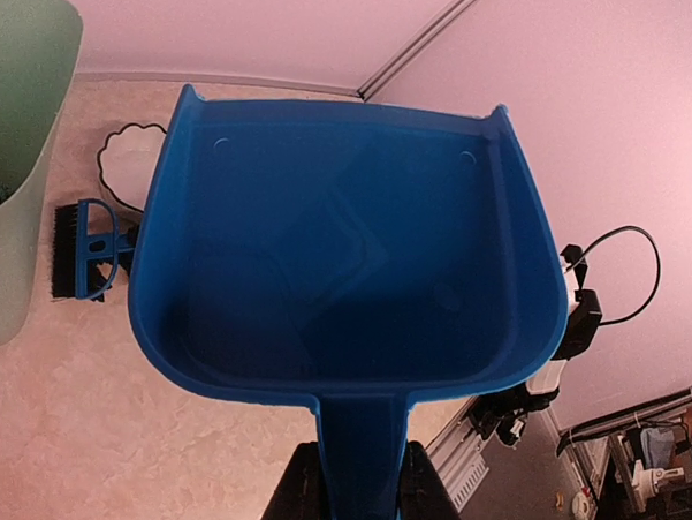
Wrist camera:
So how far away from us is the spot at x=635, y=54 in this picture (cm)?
58.5 cm
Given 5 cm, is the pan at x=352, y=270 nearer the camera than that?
No
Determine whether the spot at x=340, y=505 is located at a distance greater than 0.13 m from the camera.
No
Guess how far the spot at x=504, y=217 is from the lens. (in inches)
5.1 in
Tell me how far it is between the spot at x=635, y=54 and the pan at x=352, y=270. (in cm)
83.6 cm
